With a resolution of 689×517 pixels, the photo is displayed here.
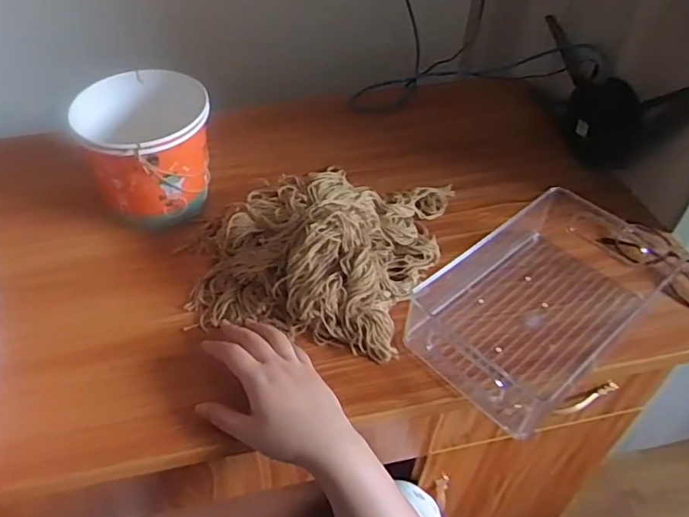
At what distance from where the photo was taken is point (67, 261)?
2.254ft

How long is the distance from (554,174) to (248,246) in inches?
19.43

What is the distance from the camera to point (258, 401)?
0.52 metres

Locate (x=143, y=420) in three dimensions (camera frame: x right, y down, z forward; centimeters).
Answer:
(-19.2, 15.4, 54.8)

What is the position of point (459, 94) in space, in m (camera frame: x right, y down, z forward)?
(0.186, -0.269, 0.971)

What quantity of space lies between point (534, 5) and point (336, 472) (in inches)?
29.90

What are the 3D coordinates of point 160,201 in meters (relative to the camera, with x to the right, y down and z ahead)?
(-0.219, -0.068, 0.677)

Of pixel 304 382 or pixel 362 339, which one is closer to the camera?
pixel 304 382

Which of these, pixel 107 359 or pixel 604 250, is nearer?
pixel 107 359

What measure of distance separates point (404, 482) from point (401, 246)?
325 mm

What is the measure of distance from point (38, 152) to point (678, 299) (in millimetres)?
744

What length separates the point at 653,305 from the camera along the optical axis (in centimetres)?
65.7

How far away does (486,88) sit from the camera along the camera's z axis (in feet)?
3.02

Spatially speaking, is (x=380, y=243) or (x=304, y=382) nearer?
(x=304, y=382)

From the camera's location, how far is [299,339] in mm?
607

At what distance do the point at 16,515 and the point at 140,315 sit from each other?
0.781ft

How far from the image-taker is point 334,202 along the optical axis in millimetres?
627

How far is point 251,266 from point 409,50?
0.55 m

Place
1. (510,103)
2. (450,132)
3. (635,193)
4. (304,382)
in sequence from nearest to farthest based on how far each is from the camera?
(304,382)
(635,193)
(510,103)
(450,132)

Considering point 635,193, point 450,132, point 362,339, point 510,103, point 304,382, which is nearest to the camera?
point 304,382

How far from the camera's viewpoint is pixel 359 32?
3.512 ft

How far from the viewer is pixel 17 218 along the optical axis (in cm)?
68.0

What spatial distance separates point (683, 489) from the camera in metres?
1.20
